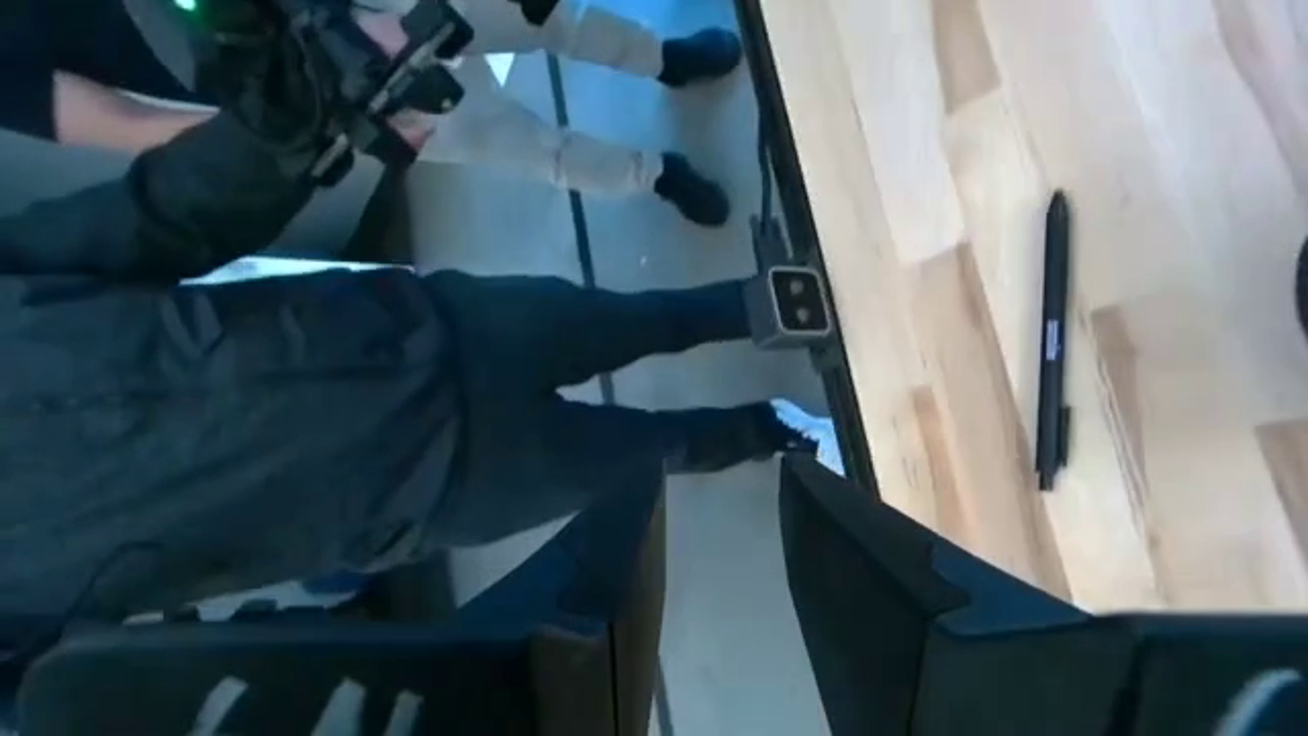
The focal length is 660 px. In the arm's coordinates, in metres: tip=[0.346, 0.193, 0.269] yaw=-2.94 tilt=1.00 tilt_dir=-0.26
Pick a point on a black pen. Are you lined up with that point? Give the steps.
Black pen: at (1051, 411)
Going straight down, the gripper lands at: (1237, 429)
Error right in the picture ≈ -0.069 m
Error up in the picture ≈ 0.005 m
Picture right, in the arm's axes = (cos(yaw), sin(yaw)) = (cos(-2.94), sin(-2.94)) = (-0.980, -0.200)
Picture up, in the arm's axes = (-sin(yaw), cos(yaw)) = (0.200, -0.980)
Move = error right × picture right + error up × picture up = -0.069 × (-0.980, -0.200) + 0.005 × (0.200, -0.980) = (0.069, 0.009) m
New position = tip + move = (0.346, 0.193) + (0.069, 0.009) = (0.415, 0.202) m
Length of the move = √(0.069² + 0.009²) = 0.070 m
Lined up (within 0.02 m)? 0.070 ≥ 0.02, so no
